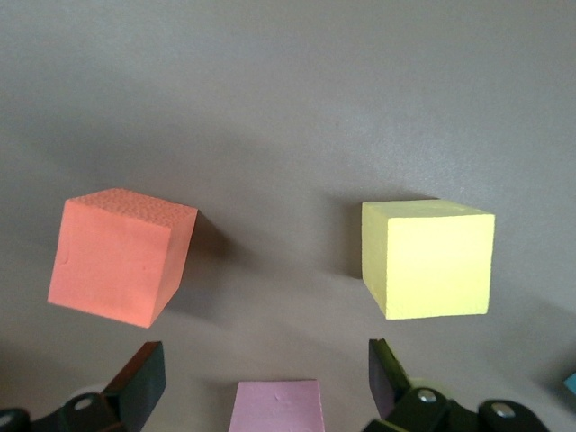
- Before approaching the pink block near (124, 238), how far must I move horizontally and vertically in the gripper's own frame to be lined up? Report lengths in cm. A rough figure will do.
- You'd move 8 cm to the left and 4 cm up.
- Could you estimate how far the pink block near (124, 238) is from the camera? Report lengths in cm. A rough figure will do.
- 19 cm, roughly.
